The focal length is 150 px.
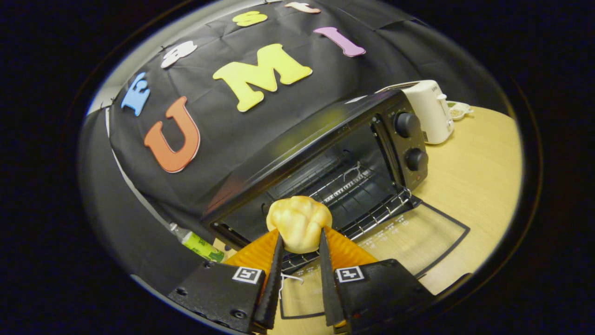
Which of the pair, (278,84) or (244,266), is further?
(278,84)

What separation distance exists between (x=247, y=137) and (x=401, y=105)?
490 millimetres

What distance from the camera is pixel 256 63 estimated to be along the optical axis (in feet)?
1.479

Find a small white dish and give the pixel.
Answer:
[459,110]

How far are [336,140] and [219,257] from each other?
0.475 m

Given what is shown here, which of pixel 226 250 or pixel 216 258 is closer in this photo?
pixel 216 258

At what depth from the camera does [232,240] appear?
0.178m

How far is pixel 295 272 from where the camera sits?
0.668 ft

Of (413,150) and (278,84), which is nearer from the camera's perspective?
(413,150)

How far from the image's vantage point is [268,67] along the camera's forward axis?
0.465 meters

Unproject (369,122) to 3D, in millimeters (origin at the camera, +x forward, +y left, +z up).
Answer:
(149, -76, 61)

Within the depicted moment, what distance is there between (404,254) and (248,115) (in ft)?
2.004

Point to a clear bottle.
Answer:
(198, 243)

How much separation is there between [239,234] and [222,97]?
0.557m

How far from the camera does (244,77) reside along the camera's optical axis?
45.9 cm

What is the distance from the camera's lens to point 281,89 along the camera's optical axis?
0.493 meters

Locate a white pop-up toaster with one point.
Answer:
(430, 116)

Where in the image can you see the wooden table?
[479,177]

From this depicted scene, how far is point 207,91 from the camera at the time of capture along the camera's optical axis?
0.440m

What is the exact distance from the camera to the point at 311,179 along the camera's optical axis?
0.389 metres

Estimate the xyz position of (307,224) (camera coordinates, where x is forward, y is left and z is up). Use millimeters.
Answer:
(127, -5, -57)

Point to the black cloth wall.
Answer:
(139, 218)
